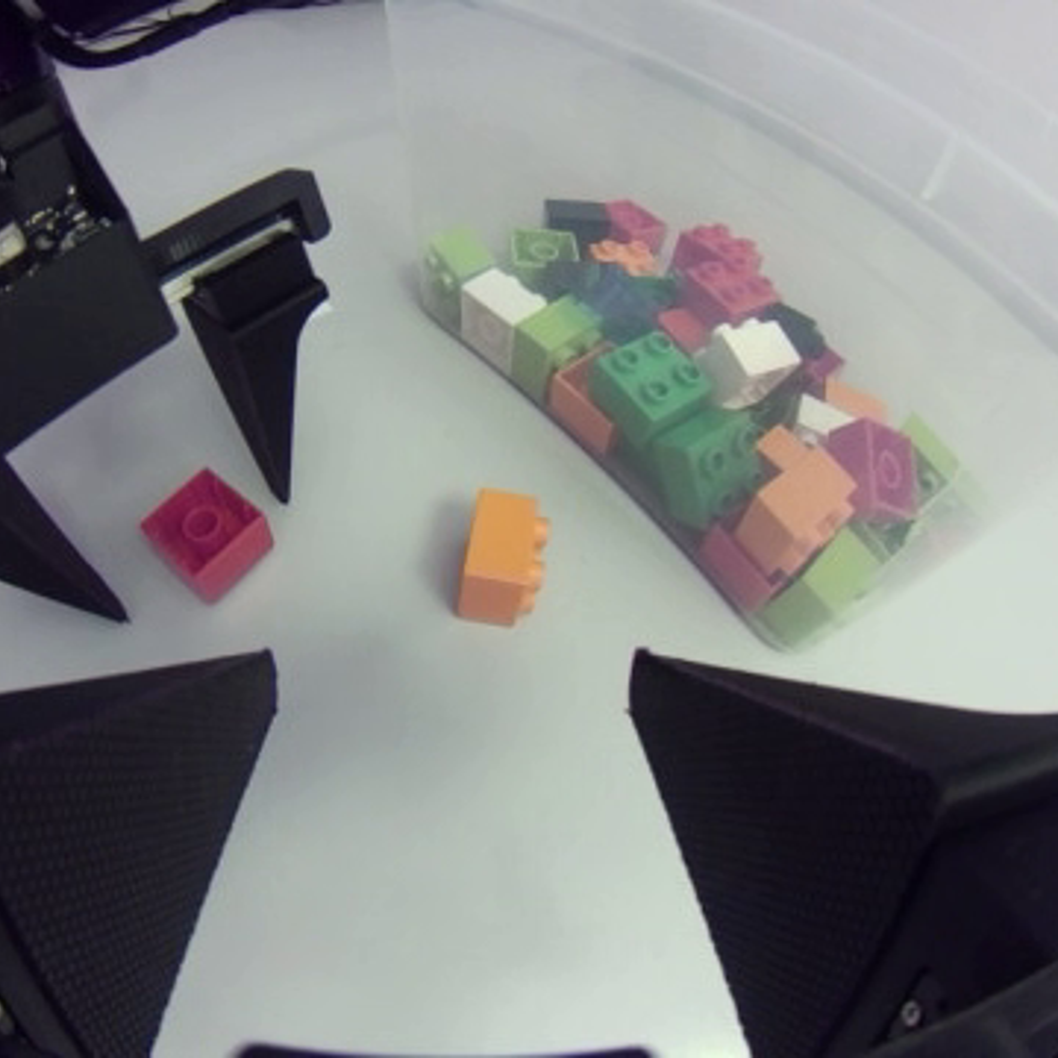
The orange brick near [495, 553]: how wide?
23 mm.
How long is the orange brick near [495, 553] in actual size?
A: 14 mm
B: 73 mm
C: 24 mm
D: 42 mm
D
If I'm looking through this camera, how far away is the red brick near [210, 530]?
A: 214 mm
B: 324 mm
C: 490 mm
A
